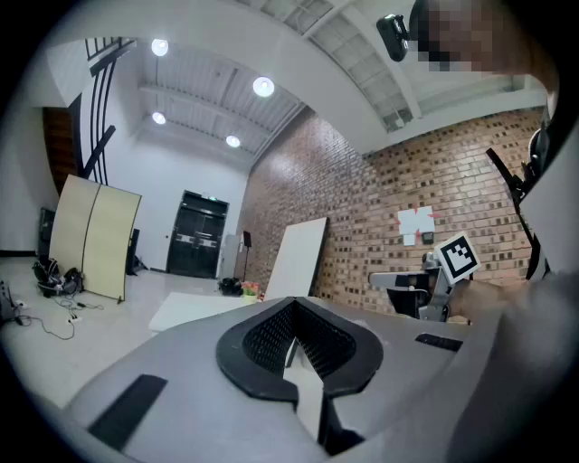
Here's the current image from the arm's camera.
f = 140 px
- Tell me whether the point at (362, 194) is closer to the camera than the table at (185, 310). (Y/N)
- N
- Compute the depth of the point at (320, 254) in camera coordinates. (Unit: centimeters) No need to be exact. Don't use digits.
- one hundred fifty-seven centimetres
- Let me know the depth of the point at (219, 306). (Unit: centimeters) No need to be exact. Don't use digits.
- ninety centimetres
